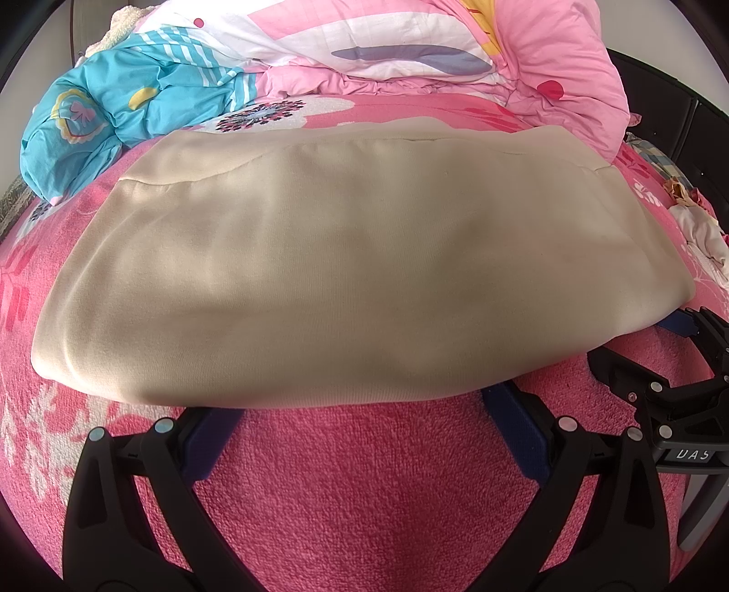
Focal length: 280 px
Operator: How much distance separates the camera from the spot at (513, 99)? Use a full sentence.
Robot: Looking through the camera, the spot at (513, 99) is about 0.406 metres away.
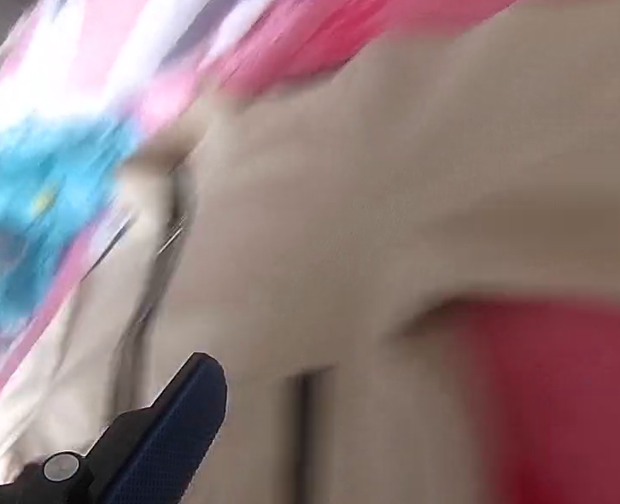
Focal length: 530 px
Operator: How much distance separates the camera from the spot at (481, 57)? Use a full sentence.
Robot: Looking through the camera, the spot at (481, 57) is about 0.257 metres away.
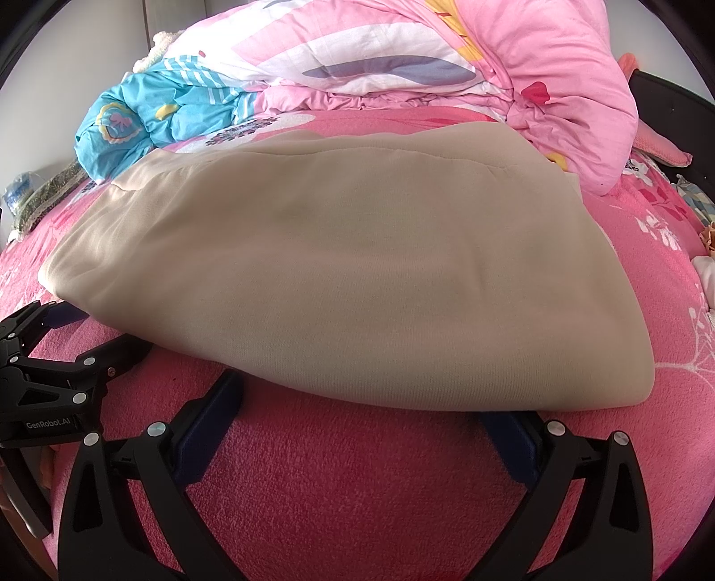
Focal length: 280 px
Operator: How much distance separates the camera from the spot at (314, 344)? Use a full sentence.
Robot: Looking through the camera, the spot at (314, 344) is about 0.084 metres away.
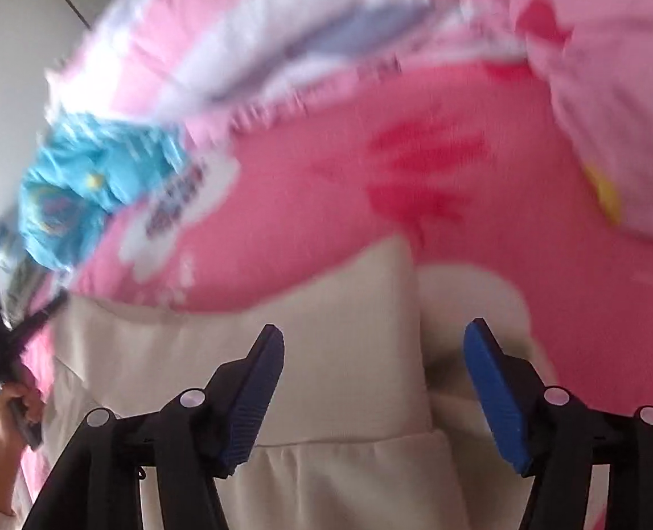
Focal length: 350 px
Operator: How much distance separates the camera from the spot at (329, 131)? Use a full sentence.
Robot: Looking through the camera, the spot at (329, 131) is about 0.323 metres away.
